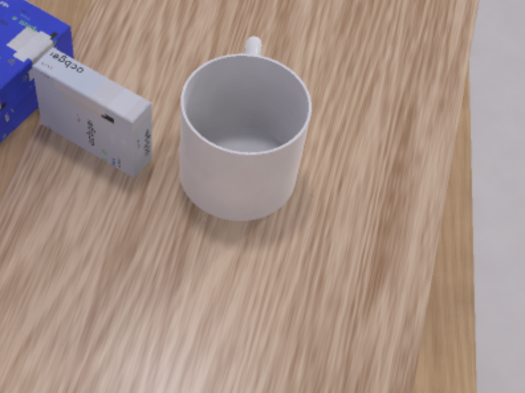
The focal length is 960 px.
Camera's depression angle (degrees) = 54 deg
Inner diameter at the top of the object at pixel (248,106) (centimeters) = 7 centimeters
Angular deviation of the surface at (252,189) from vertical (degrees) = 1 deg
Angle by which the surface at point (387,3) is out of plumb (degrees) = 90 deg
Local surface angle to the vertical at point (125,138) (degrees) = 0 deg
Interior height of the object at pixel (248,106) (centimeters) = 6 centimeters
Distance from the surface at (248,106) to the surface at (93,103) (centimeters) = 10 centimeters
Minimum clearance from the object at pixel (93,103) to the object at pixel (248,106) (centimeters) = 2 centimeters
